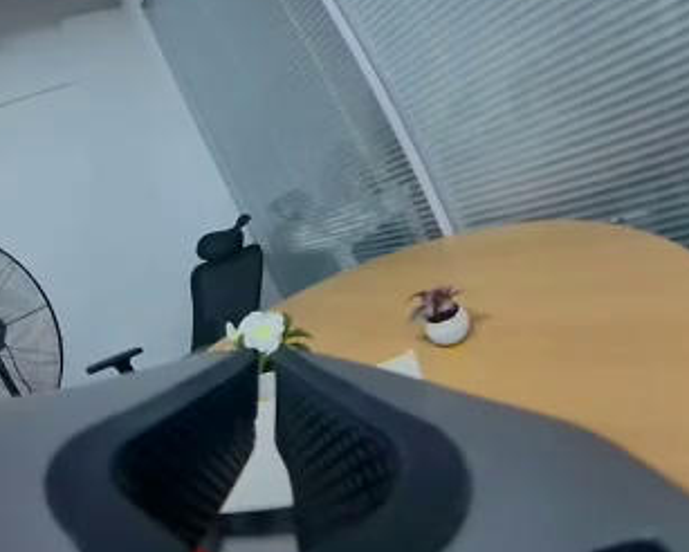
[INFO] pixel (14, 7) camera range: 0.967 m
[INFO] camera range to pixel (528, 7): 0.494 m
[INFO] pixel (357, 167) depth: 1.011 m
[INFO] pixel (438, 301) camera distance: 0.483 m
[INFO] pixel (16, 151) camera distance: 1.116 m
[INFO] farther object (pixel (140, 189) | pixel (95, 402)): Pixel (140, 189)
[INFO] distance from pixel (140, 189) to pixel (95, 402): 1.781 m
